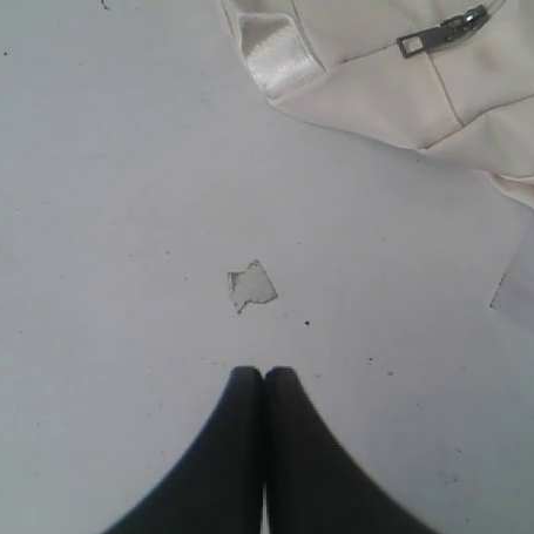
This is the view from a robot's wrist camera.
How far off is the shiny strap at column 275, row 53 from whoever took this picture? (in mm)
296 millimeters

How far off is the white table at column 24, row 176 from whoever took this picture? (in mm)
303 millimeters

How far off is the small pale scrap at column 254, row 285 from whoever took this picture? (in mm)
276 millimeters

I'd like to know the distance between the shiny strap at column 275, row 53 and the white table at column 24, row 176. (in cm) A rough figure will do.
14 centimeters

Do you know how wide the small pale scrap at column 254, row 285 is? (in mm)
21 millimeters

